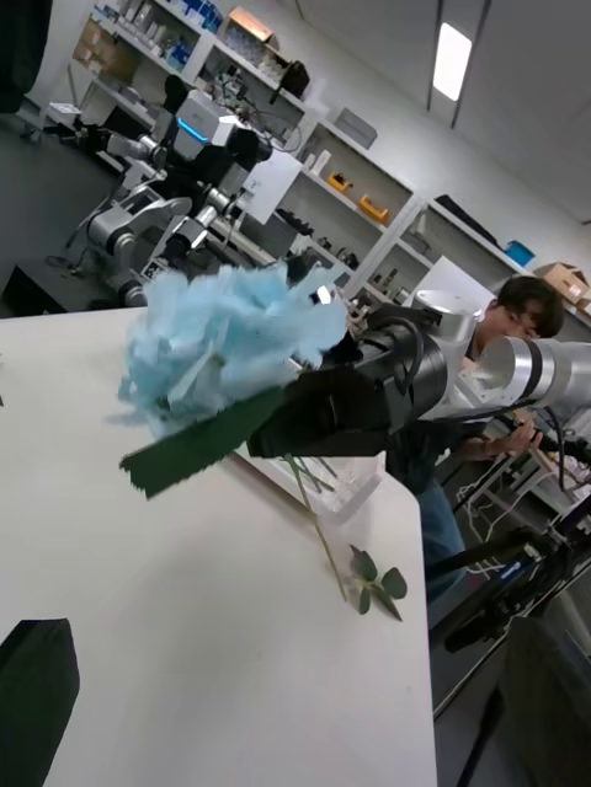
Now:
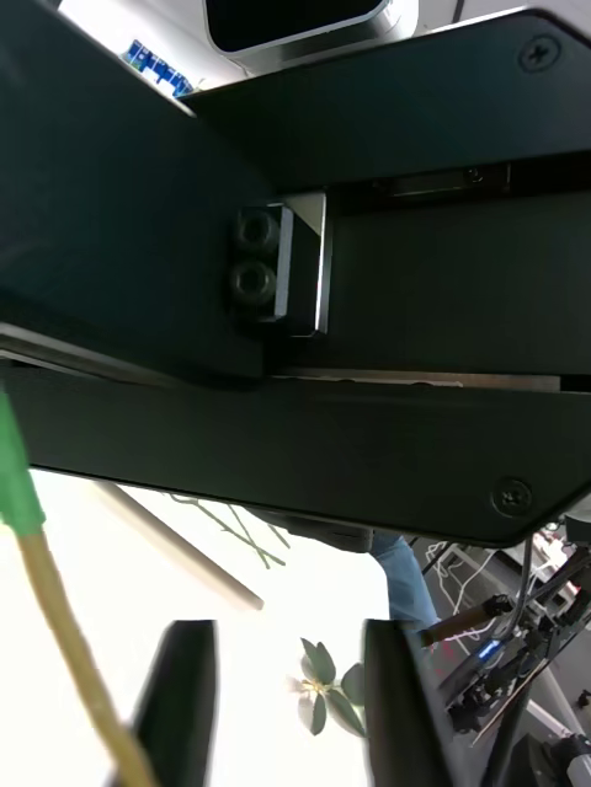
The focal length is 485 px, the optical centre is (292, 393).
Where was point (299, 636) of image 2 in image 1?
[349, 543]
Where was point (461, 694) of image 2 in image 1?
[483, 609]
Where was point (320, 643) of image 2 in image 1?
[364, 551]
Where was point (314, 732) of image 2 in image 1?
[361, 612]
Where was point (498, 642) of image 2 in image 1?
[518, 566]
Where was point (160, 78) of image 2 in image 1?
[191, 6]
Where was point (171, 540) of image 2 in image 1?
[242, 466]
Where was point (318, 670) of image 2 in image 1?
[363, 570]
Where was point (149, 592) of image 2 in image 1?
[231, 504]
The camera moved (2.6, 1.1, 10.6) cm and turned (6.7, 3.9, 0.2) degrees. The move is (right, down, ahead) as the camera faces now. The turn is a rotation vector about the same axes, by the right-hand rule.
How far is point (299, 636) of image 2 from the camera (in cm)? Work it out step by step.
Match in image 1: (349, 543)
Lens distortion: small
With the camera's turn undone = (349, 543) rotated by (-6.7, -3.9, -0.2) degrees = (318, 607)
Shift in y = 607 - 636 = -29 px
Pixels from centre = 607 - 393 = 214 px
Depth = (focal length × move down - pixels from centre × move ahead) / shift = (485 × 1.1 - 214 × 10.6) / (-29) = (533.5 - 2268.4) / (-29) = -1734.9 / (-29) = 59.8 cm
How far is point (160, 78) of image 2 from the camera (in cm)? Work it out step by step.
Match in image 1: (191, 6)
Lens distortion: too large to triangulate
Depth ≈ 512.3 cm
